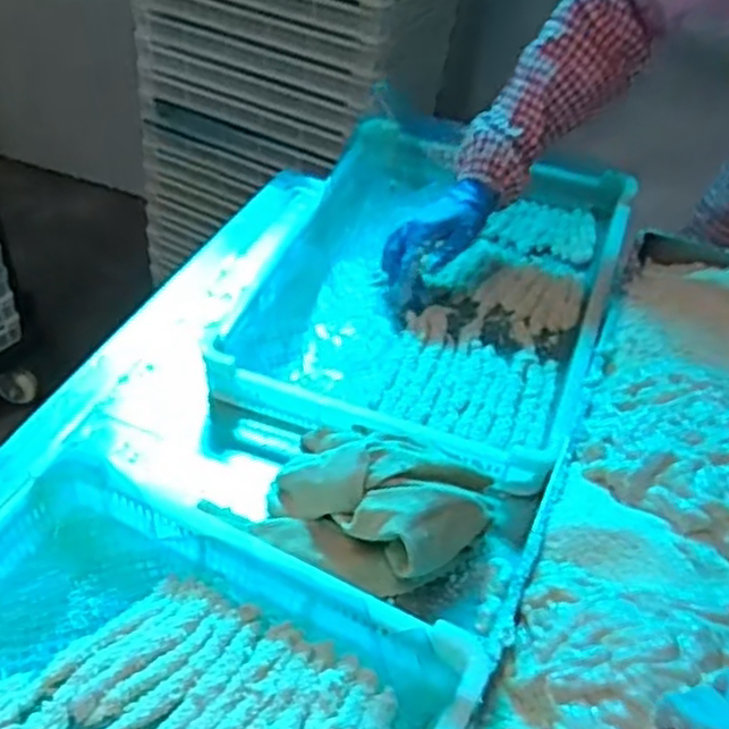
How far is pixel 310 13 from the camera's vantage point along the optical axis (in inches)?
68.24

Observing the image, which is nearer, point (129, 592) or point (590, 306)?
point (129, 592)

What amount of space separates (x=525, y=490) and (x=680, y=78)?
0.903 meters

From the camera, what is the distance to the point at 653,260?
1090 mm

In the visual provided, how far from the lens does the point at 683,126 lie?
1442 millimetres

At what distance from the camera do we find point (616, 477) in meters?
0.723

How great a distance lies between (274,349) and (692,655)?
55.0cm

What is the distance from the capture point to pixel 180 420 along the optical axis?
0.936 meters

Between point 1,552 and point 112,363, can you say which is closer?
point 1,552

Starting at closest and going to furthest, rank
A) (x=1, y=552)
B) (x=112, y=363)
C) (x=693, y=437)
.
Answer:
(x=1, y=552) < (x=693, y=437) < (x=112, y=363)

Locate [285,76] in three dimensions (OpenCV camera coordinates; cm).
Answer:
(-18.1, -58.0, 183.3)

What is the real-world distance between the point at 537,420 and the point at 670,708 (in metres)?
0.427

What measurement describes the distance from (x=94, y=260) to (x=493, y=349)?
1783 mm

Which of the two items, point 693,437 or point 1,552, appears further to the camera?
point 693,437

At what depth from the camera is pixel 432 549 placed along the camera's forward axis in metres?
0.681

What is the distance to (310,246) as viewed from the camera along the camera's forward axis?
1.073m

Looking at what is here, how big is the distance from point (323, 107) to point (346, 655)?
145.0 centimetres

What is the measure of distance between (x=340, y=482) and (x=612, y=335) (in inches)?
14.87

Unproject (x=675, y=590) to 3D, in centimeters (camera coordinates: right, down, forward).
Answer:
(23.9, 18.0, 62.0)

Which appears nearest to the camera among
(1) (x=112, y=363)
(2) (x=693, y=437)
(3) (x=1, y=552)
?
(3) (x=1, y=552)

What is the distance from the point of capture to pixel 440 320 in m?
1.007

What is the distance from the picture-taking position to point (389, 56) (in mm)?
1715

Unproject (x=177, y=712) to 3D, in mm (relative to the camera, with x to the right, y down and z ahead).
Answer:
(-132, 245, 511)
